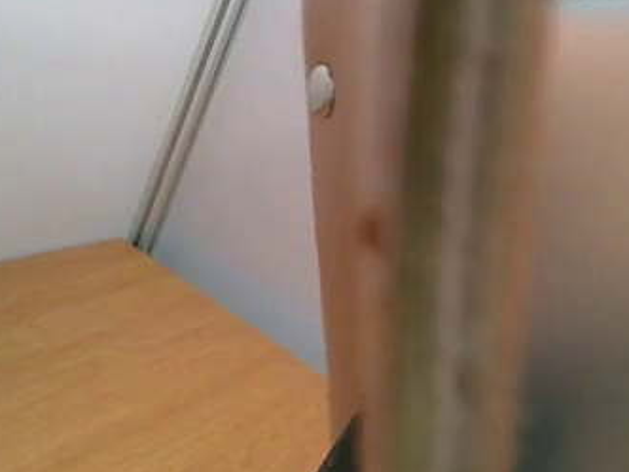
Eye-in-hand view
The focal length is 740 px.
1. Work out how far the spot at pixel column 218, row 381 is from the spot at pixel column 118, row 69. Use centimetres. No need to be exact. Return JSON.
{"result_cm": 36}
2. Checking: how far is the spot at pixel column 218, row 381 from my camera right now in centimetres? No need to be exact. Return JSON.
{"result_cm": 80}
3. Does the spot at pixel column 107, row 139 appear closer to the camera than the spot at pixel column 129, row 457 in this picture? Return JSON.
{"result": false}
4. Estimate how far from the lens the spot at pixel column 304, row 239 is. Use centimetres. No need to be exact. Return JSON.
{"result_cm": 93}
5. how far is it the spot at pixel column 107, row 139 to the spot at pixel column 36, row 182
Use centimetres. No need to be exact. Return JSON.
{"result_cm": 10}
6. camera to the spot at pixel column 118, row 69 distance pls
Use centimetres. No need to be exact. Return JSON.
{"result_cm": 85}
